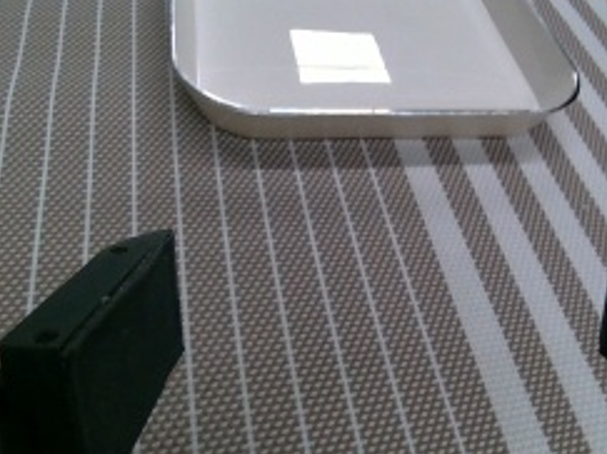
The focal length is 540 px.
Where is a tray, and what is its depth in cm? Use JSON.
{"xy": [353, 36], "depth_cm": 22.9}
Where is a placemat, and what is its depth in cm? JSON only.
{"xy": [393, 395], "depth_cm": 14.1}
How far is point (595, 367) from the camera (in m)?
0.16
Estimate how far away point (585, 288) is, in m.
0.17
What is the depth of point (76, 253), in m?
0.15
